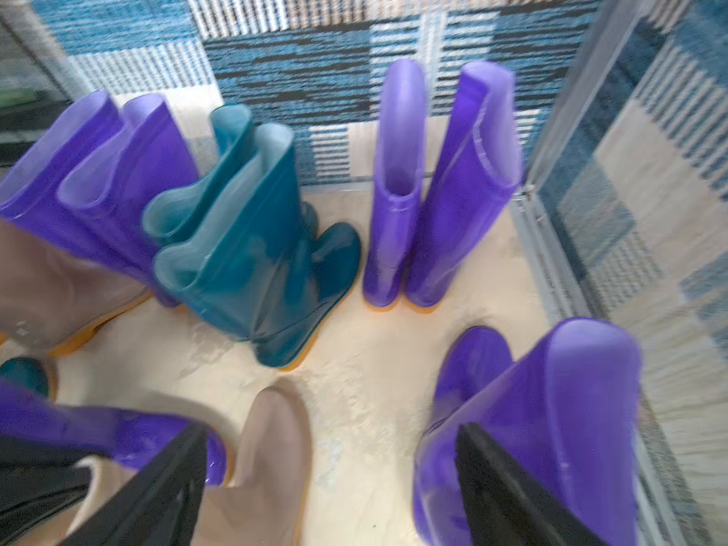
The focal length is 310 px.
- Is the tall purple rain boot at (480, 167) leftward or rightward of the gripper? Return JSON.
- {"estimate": "right"}
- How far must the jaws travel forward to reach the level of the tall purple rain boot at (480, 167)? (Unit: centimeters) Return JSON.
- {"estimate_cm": 18.6}
